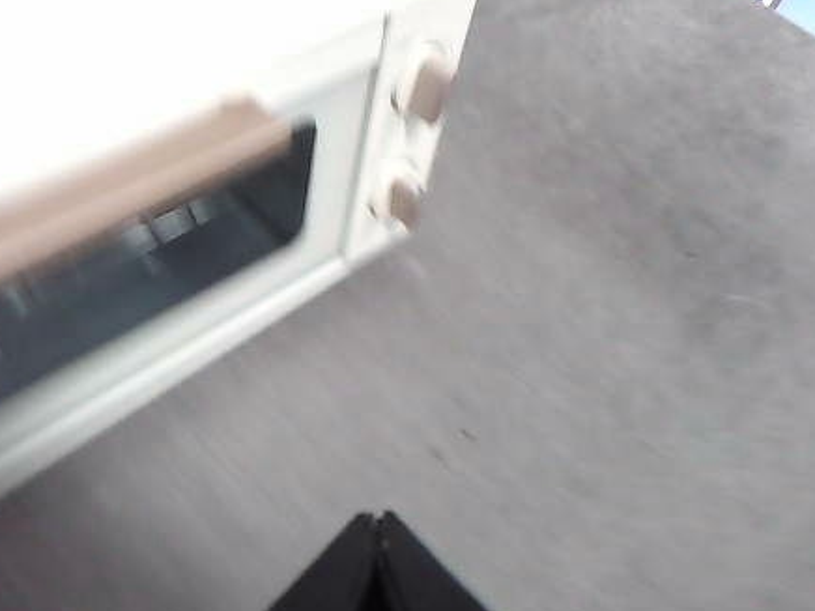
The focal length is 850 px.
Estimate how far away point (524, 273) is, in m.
0.586
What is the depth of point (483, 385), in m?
0.525
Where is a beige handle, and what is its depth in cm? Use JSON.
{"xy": [21, 232], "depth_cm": 28.9}
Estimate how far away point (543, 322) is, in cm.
56.3
